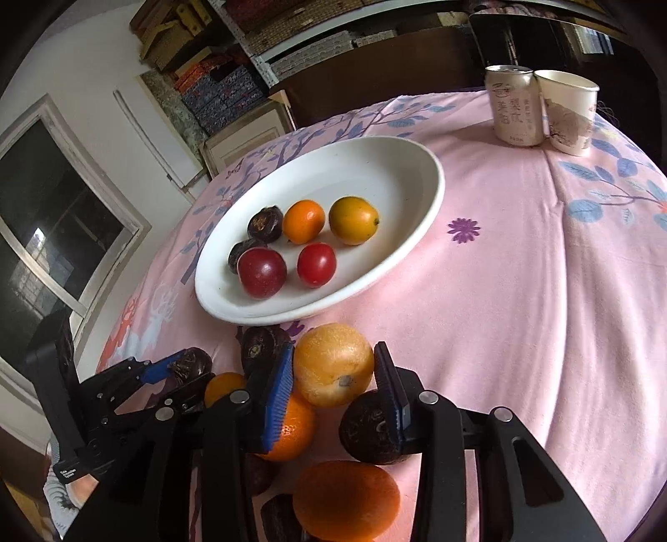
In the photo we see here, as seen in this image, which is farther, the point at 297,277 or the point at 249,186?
the point at 249,186

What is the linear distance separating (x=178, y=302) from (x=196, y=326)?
0.09m

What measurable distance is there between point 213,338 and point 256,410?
17.2cm

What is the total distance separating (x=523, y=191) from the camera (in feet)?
0.54

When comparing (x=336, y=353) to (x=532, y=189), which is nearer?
(x=336, y=353)

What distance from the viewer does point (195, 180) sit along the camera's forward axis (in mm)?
1289

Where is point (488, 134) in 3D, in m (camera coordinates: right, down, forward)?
(0.185, -0.181, 0.230)

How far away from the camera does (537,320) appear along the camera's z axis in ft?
0.36

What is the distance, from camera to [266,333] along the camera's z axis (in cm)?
16.8

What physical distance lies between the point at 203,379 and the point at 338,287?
12.8 centimetres

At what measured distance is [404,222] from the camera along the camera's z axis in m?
0.19

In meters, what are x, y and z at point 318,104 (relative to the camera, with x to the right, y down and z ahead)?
(-0.076, -0.796, 0.938)

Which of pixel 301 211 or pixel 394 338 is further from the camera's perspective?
pixel 301 211

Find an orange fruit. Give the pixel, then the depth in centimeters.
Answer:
[334, 365], 10.9 centimeters

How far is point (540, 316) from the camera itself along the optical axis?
0.11 metres

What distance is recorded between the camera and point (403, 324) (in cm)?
15.2

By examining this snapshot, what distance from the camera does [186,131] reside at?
1.15 metres

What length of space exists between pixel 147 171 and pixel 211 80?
616 mm
